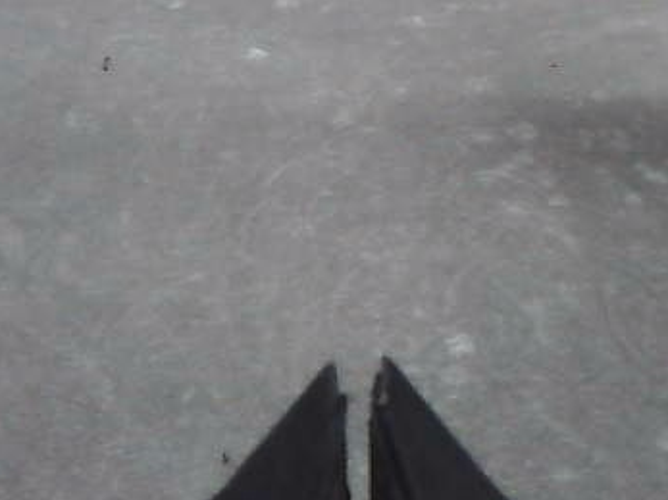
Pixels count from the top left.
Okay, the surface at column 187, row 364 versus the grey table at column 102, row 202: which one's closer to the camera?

Should be the surface at column 187, row 364.

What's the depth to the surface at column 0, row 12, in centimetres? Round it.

Approximately 50 centimetres.

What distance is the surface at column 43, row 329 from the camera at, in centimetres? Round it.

Roughly 30 centimetres.

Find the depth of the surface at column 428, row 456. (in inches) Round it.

Somewhere near 4 inches.

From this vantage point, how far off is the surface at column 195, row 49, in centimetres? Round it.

The surface at column 195, row 49 sits about 47 centimetres away.

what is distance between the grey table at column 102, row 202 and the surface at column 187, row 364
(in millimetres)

Around 101 millimetres.

